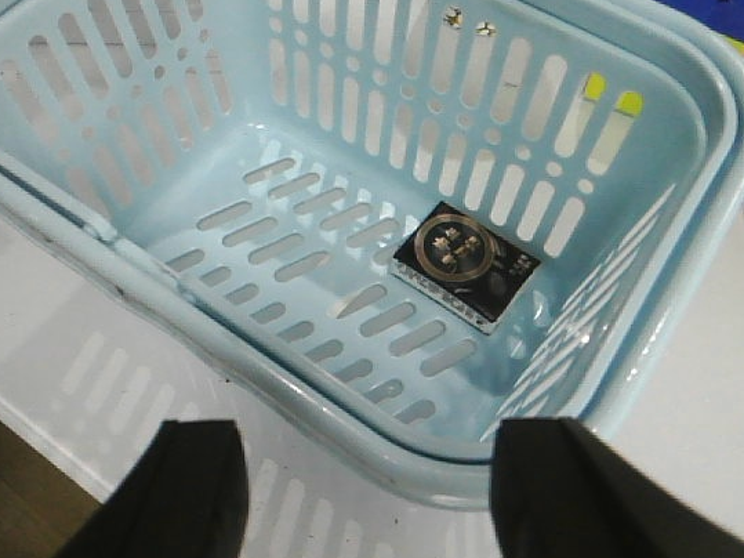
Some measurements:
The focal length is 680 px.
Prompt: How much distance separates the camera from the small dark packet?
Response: ~40.9 cm

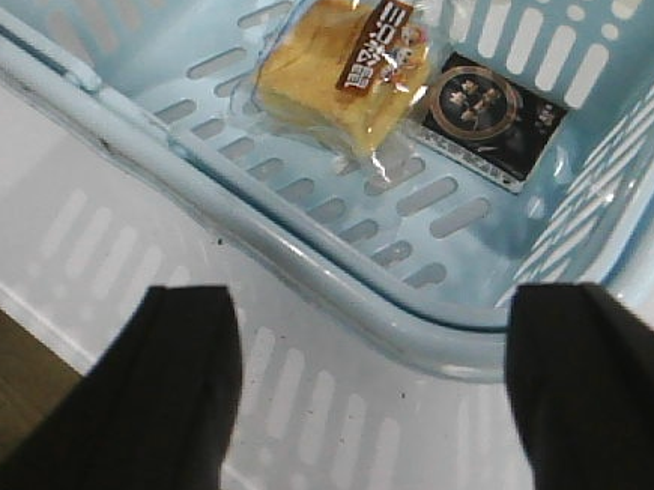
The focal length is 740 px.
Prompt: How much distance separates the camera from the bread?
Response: ~38.6 cm

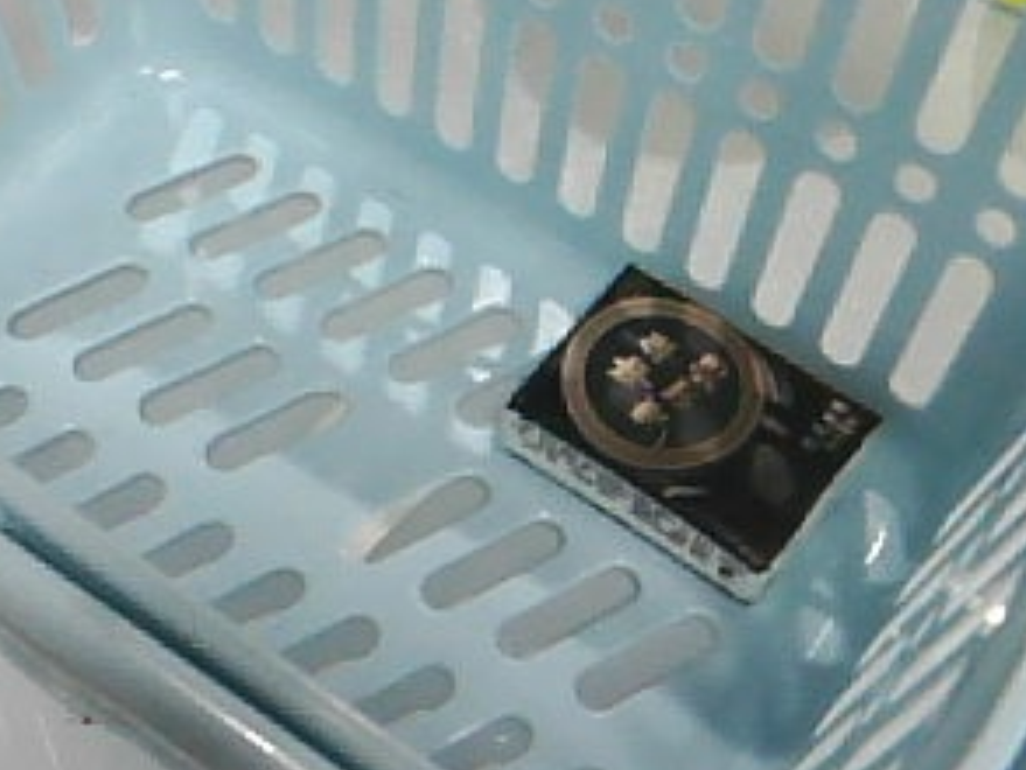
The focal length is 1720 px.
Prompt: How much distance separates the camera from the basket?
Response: ~47.3 cm

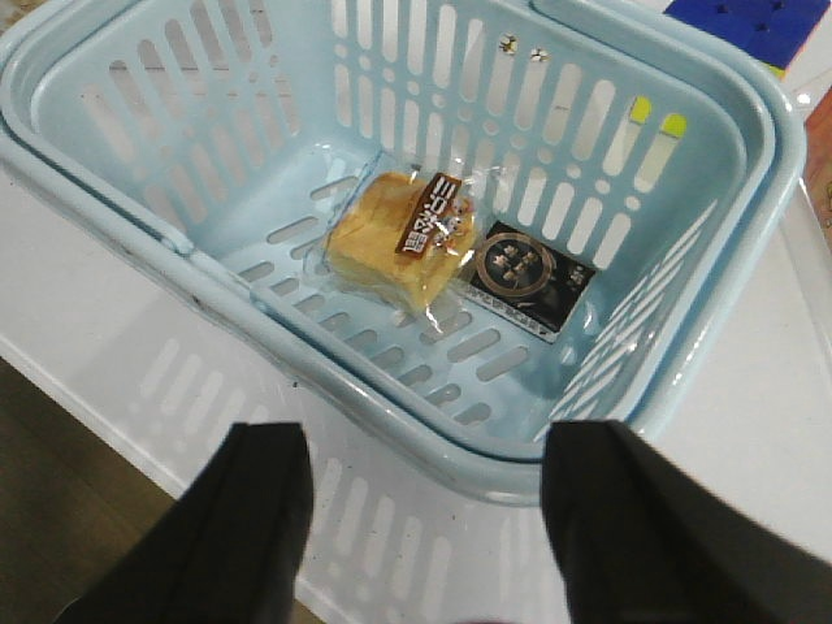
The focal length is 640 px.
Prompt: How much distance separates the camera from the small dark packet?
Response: ~40.7 cm

